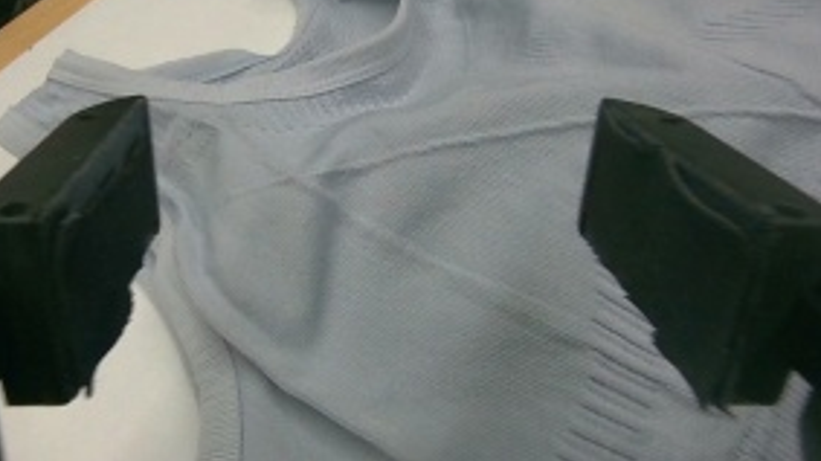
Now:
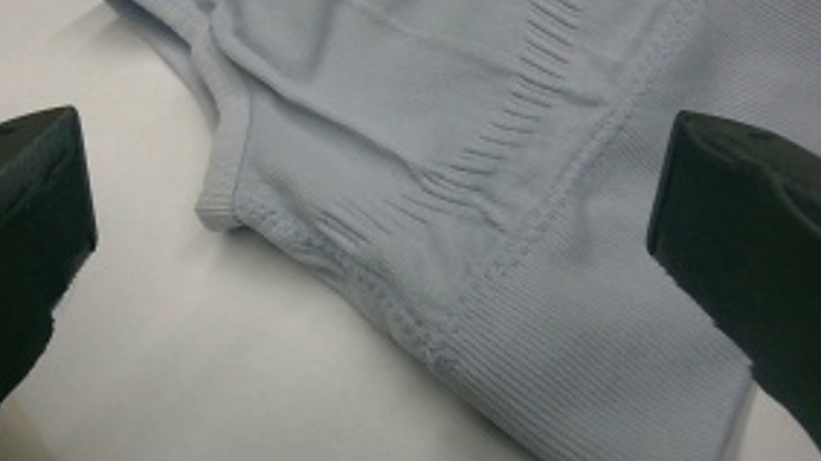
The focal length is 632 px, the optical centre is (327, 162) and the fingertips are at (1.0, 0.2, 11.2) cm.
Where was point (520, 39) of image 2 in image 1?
[588, 288]
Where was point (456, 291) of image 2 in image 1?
out of view
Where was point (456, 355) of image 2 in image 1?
out of view
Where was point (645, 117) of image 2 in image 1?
[792, 435]
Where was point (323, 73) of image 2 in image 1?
[328, 333]
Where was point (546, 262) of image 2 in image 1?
out of view
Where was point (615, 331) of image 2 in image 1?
out of view
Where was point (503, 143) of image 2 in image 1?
out of view
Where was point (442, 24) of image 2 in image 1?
[477, 256]
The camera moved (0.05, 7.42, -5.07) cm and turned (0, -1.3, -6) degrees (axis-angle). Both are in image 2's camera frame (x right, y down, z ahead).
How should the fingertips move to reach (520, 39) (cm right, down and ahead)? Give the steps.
Same point in image 1: (588, 288)
Lens distortion: small
With the camera's turn undone = (588, 288) rotated by (0, 1.3, 6) degrees = (590, 317)
Parallax in y = 317 - 39 = 278 px
Pixels from centre = 317 - 162 = 155 px
Depth = (focal length × move down - pixels from centre × move ahead) / parallax = (632 × 7.42 - 155 × (-5.07)) / 278 = (4689.44 - (-785.85)) / 278 = 5475.29 / 278 = 19.7 cm
Right of the camera = (x - centre x) × depth / focal length = (520 - 327) × 19.7 / 632 = 6.0 cm
Down from the camera = (y - centre y) × depth / focal length = (39 - 162) × 19.7 / 632 = -3.8 cm
From the fingertips = (right, down, depth) - fingertips = (6.0, -3.8, 19.7) - (1.0, 0.2, 11.2) = (5.0, -4.0, 8.5) cm
Between the fingers? no
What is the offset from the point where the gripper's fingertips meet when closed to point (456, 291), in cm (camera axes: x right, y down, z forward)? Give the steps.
Same point in image 1: out of view, so can't triangulate
Depth by eye ≈ 14.7 cm
Right of the camera = (x - centre x) × depth / focal length = (456 - 327) × 14.7 / 632 = 3.0 cm
Down from the camera = (y - centre y) × depth / focal length = (291 - 162) × 14.7 / 632 = 3.0 cm
From the fingertips = (right, down, depth) - fingertips = (3.0, 3.0, 14.7) - (1.0, 0.2, 11.2) = (2.0, 2.8, 3.5) cm
Between the fingers? no
